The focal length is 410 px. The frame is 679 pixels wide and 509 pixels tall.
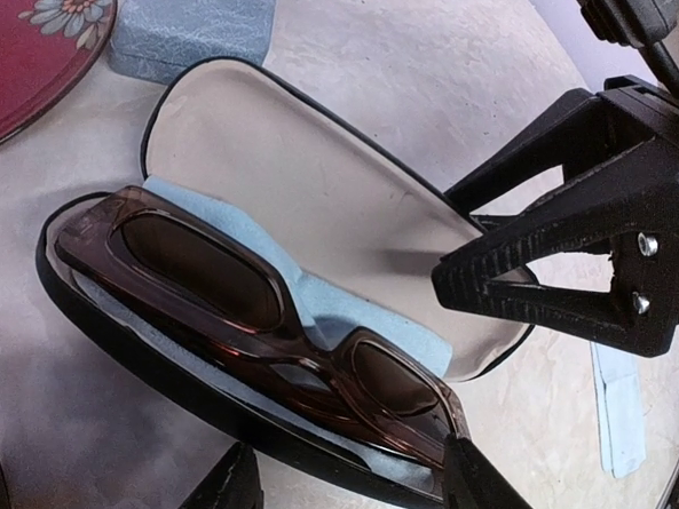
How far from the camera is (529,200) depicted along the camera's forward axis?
0.862 ft

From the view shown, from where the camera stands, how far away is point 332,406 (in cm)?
9.8

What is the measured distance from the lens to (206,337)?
0.292ft

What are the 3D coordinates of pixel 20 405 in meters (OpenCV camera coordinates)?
(-0.102, 0.047, 0.094)

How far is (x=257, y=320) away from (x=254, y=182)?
4.9 cm

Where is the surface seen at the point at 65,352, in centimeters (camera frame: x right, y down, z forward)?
(-8.9, 3.2, 10.8)

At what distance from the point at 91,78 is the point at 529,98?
0.352 meters

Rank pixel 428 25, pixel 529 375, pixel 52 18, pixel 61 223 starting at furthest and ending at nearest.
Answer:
pixel 428 25
pixel 529 375
pixel 52 18
pixel 61 223

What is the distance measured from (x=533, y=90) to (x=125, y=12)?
362 millimetres

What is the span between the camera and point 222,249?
0.378 feet

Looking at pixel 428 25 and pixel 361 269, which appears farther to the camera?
pixel 428 25

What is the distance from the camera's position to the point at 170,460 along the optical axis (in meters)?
0.112

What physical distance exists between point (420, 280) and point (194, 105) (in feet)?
0.320

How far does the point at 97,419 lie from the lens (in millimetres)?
106

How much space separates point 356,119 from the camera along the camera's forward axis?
206 millimetres

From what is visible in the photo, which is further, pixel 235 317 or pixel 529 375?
pixel 529 375

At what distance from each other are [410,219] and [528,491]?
0.165m

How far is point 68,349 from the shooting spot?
0.357 feet

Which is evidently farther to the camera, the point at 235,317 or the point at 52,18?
the point at 52,18

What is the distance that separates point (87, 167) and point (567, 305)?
0.173 metres

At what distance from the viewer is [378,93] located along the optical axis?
0.224 m

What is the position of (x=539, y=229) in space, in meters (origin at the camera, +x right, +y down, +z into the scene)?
(0.052, -0.007, 0.097)

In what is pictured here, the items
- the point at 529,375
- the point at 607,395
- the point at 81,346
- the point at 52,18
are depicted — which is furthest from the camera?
the point at 607,395
